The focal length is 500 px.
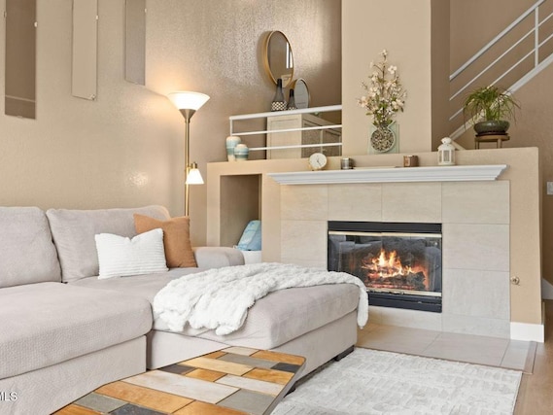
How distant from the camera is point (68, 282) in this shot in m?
3.01

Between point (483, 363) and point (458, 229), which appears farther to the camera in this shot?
point (458, 229)

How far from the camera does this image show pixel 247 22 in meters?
5.45

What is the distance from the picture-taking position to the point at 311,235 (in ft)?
14.2

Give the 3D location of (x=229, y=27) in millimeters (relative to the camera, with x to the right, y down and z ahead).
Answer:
(-481, -1857, 5183)

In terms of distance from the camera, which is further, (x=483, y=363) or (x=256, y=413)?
(x=483, y=363)

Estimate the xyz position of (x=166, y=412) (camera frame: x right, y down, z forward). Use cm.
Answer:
(-28, 52, 126)

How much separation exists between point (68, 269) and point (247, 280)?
1180 millimetres

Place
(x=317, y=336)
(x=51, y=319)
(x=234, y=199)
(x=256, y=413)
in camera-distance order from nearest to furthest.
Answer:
(x=256, y=413), (x=51, y=319), (x=317, y=336), (x=234, y=199)

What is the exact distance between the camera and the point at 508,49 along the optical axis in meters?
5.76

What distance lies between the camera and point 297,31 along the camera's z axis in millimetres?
6453

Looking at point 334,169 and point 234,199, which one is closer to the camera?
point 334,169

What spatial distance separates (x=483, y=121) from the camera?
3.88 metres

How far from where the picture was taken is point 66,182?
3.56 m

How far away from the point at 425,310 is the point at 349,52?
2260 millimetres

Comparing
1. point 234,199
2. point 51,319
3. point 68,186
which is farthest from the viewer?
point 234,199

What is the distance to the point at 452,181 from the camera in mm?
3728

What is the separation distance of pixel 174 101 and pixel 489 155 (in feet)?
8.41

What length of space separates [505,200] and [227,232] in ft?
8.72

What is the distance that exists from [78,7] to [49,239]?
5.71ft

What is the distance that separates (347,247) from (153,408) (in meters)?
3.05

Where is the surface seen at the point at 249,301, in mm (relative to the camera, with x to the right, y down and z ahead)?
(-124, 431, 2292)

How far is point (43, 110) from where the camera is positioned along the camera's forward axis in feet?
11.2
